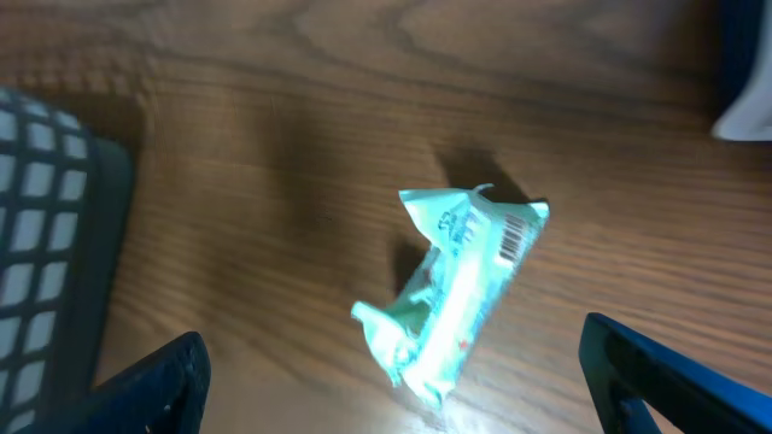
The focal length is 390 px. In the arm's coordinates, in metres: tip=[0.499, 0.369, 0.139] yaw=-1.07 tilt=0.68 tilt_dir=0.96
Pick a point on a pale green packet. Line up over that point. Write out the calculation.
Pale green packet: at (480, 233)
Spot straight below the gripper: (455, 320)
Offset right in the image: about 0.015 m
Offset up in the image: about 0.041 m
Image right, in the arm's axes = (cos(yaw), sin(yaw)) = (cos(-1.07), sin(-1.07)) = (0.480, -0.877)
Image up, in the arm's axes = (-sin(yaw), cos(yaw)) = (0.877, 0.480)
Move = offset right * image right + offset up * image up = 0.015 * (0.480, -0.877) + 0.041 * (0.877, 0.480) = (0.043, 0.007) m
Target = tip + move = (0.499, 0.369) + (0.043, 0.007) = (0.542, 0.376) m
Distance to move = sqrt(0.043^2 + 0.007^2) = 0.044 m
Lined up to begin with (within 0.02 m)? 0.044 >= 0.02, so no
